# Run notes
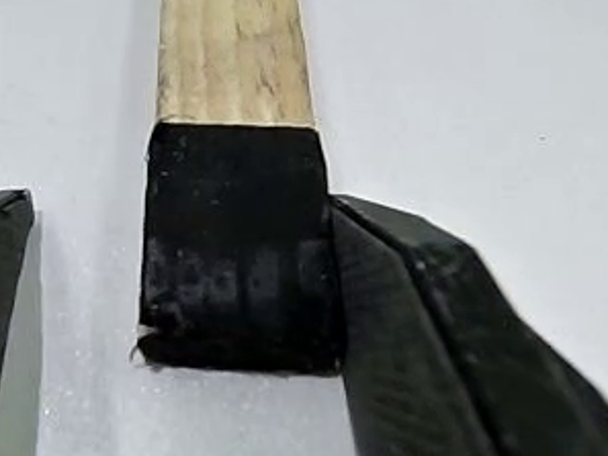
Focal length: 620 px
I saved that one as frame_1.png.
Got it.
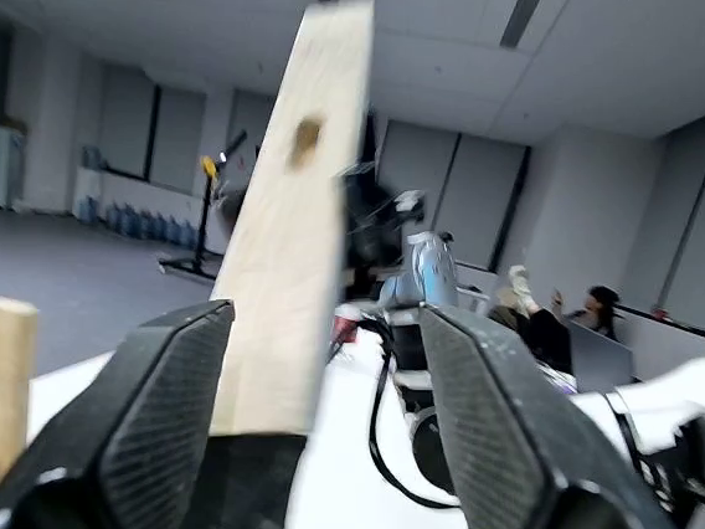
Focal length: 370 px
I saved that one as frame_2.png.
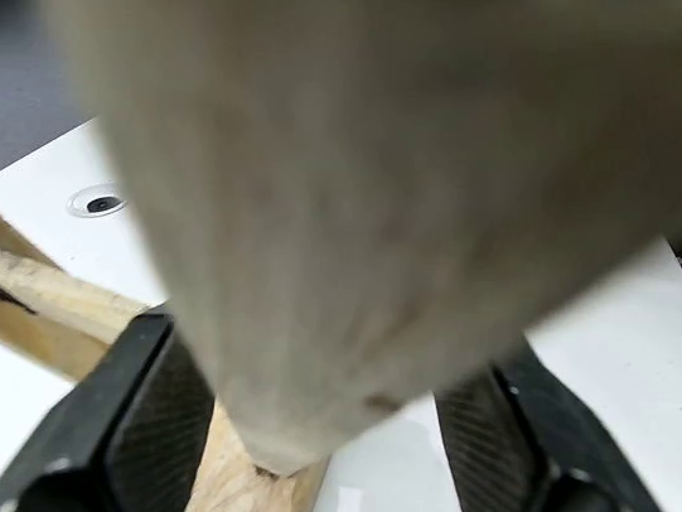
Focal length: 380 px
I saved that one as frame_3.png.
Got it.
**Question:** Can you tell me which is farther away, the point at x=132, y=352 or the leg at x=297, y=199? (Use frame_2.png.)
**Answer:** leg at x=297, y=199

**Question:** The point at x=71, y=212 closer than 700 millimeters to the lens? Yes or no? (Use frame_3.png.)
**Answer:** yes

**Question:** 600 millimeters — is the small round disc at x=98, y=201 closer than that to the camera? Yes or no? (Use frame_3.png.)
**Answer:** yes

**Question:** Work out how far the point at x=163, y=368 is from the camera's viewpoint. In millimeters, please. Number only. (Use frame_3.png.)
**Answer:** 64

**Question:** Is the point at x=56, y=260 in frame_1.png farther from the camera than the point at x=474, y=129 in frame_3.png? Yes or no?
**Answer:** yes

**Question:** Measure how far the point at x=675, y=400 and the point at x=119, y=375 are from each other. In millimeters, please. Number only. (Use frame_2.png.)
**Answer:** 382

